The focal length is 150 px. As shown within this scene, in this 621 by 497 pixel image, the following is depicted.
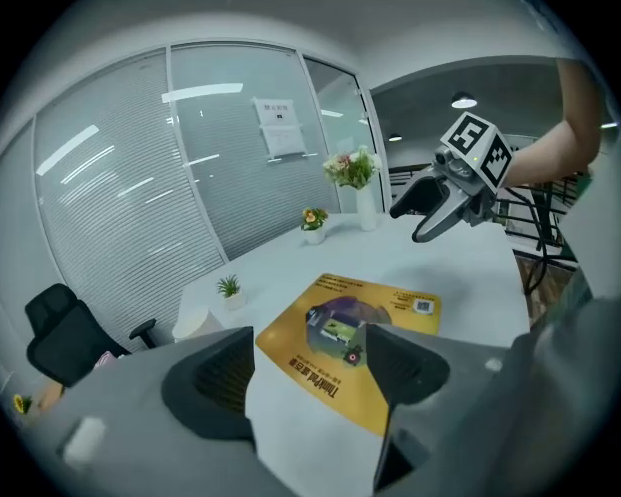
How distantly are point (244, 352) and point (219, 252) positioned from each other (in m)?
0.93

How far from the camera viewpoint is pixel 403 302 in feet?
0.81

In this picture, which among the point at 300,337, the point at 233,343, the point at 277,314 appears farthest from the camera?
the point at 277,314

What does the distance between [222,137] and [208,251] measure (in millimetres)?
699

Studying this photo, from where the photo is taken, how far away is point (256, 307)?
348mm

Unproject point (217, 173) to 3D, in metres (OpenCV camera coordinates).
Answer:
(-0.543, -0.445, 0.754)

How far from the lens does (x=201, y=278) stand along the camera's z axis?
0.62 m

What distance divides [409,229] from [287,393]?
59.9 cm

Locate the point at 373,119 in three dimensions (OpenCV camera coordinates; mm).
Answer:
(790, -1629, 1491)

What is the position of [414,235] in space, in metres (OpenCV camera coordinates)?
(0.144, -0.019, 0.185)

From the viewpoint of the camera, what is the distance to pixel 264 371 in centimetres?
19.3

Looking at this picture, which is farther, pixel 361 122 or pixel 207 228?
pixel 361 122

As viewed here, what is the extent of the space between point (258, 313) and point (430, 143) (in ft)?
20.86

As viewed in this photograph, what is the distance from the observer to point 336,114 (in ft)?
4.12

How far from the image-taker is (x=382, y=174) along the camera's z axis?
175.8cm

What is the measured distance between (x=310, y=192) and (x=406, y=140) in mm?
5557

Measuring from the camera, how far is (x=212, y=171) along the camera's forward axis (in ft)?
2.41

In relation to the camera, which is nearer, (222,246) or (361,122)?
(222,246)

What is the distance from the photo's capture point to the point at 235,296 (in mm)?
343

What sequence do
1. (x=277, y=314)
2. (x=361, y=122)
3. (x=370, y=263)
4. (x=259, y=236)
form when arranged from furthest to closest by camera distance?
(x=361, y=122), (x=259, y=236), (x=370, y=263), (x=277, y=314)

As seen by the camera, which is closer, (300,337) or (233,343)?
(233,343)

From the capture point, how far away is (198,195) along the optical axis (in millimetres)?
703

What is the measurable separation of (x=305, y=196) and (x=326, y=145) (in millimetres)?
513
